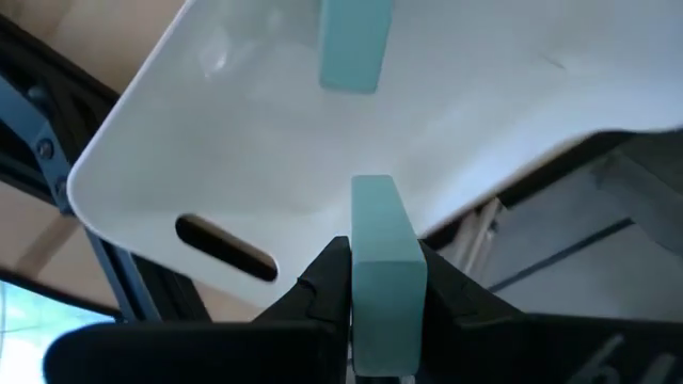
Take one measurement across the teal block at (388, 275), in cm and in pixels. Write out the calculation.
Actual size: about 1.5 cm
Endpoints: (352, 276), (427, 275)
Size in pixels = sqrt((427 - 352)^2 + (276 - 275)^2) = 75 px
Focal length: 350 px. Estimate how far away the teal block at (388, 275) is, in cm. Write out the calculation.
Depth = focal length * actual size / size in pixels = 350 * 1.5 / 75 = 7.0 cm
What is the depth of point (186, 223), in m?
0.168
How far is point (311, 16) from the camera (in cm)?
15.8
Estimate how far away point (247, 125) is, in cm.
17.9
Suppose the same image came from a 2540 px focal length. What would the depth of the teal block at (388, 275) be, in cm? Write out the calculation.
Depth = focal length * actual size / size in pixels = 2540 * 1.5 / 75 = 50.8 cm
